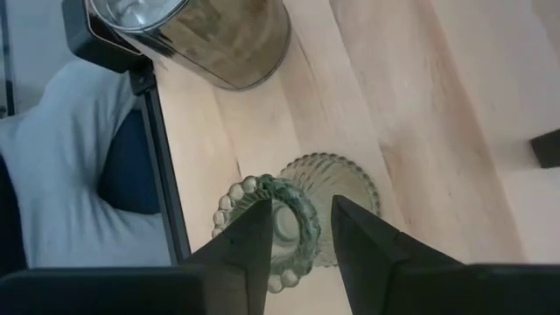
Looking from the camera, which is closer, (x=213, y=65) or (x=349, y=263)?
(x=349, y=263)

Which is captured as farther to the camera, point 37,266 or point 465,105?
point 37,266

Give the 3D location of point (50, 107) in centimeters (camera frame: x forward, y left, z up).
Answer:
(61.1, 49.2, 11.1)

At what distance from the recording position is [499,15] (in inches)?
6.01

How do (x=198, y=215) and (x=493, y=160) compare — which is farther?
(x=198, y=215)

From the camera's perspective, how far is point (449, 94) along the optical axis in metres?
0.16

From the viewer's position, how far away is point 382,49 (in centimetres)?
17.3

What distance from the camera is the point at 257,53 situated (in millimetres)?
173

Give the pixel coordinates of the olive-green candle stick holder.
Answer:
(337,189)

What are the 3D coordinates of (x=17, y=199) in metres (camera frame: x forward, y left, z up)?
(0.547, 0.503, -0.080)

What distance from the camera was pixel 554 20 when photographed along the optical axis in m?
0.14

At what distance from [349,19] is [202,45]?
9.9cm

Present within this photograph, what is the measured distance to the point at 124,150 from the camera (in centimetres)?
62.7

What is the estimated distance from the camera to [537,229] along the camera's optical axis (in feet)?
0.46

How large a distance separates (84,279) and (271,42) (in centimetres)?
16.9

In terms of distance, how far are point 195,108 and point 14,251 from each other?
21.54 inches

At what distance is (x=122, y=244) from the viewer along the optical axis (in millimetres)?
499

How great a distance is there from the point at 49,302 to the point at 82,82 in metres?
0.73
